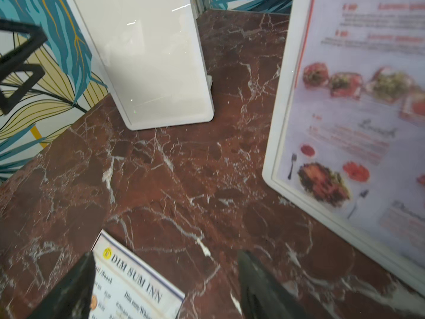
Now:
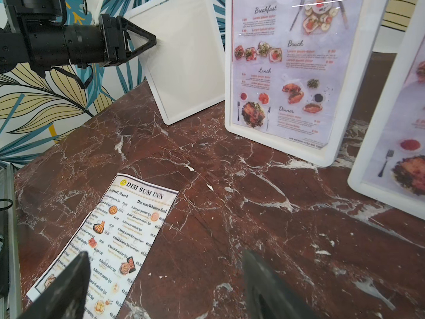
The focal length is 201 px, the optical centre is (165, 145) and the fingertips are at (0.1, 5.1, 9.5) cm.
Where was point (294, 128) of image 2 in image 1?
[422, 246]
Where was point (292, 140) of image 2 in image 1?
[408, 260]
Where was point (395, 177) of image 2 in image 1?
out of view
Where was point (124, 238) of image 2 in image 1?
out of view
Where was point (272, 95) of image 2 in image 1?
[381, 176]
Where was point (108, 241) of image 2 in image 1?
out of view
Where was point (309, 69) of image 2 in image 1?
out of view
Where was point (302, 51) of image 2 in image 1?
out of view
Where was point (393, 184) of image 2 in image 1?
out of view
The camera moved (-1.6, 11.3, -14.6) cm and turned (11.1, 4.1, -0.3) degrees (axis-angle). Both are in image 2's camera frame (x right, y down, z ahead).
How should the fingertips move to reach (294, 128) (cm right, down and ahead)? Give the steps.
Match in image 1: (422, 246)
Lens distortion: small
Without the rotation = (422, 246) rotated by (-11.1, -4.1, 0.3) degrees = (414, 290)
Parallax in y = 290 - 128 = 162 px
Pixels from centre = 290 - 145 = 145 px
Depth = (focal length · move down - pixels from centre · move ahead) / parallax = (201 · 11.3 - 145 · (-14.6)) / 162 = (2271.3 - (-2117)) / 162 = 4388.3 / 162 = 27.1 cm
Right of the camera = (x - centre x) · depth / focal length = (294 - 165) · 27.1 / 201 = 17.4 cm
Down from the camera = (y - centre y) · depth / focal length = (128 - 145) · 27.1 / 201 = -2.3 cm
Offset = (right, down, depth) - fingertips = (17.4, -2.3, 27.1) - (0.1, 5.1, 9.5) = (17.3, -7.4, 17.6) cm
Between the fingers? no
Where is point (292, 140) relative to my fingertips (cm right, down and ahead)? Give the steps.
Match in image 1: (408, 260)
Lens distortion: small
Without the rotation = (408, 260) rotated by (-11.1, -4.1, 0.3) degrees = (404, 307)
Parallax in y = 307 - 140 = 167 px
Pixels from centre = 307 - 145 = 162 px
Depth = (focal length · move down - pixels from centre · move ahead) / parallax = (201 · 11.3 - 162 · (-14.6)) / 167 = (2271.3 - (-2365.2)) / 167 = 4636.5 / 167 = 27.8 cm
Right of the camera = (x - centre x) · depth / focal length = (292 - 165) · 27.8 / 201 = 17.6 cm
Down from the camera = (y - centre y) · depth / focal length = (140 - 145) · 27.8 / 201 = -0.7 cm
Offset = (right, down, depth) - fingertips = (17.6, -0.7, 27.8) - (0.1, 5.1, 9.5) = (17.5, -5.8, 18.3) cm
Between the fingers? no
